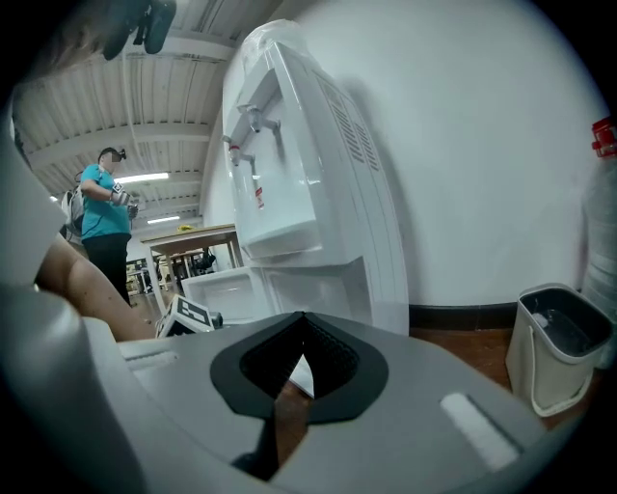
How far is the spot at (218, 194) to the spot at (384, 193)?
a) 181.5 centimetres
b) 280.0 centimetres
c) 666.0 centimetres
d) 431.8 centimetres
b

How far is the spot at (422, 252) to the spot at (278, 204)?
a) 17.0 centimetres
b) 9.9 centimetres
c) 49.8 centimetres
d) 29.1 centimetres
c

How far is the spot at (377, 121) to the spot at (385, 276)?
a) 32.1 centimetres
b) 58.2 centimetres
b

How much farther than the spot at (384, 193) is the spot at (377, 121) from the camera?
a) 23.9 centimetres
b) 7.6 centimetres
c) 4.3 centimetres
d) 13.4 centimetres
d

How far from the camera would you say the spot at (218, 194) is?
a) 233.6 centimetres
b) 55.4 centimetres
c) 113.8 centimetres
a

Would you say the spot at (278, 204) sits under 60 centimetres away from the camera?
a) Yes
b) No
a

